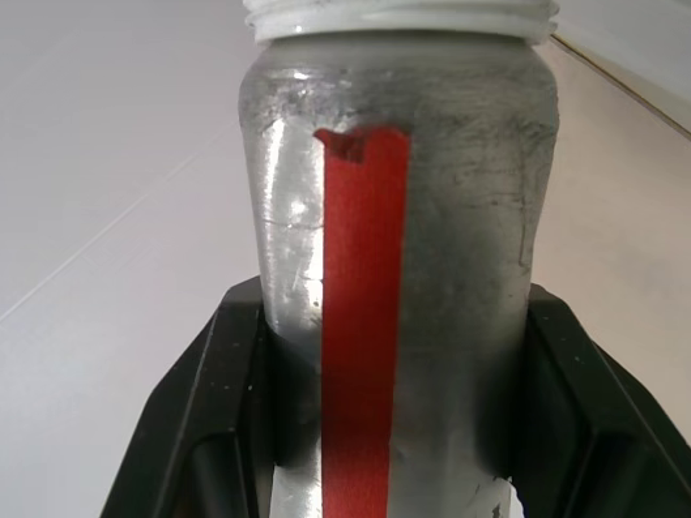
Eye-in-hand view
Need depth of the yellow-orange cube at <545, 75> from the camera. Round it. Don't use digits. No yellow-orange cube in this image
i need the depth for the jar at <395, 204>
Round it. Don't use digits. Six centimetres
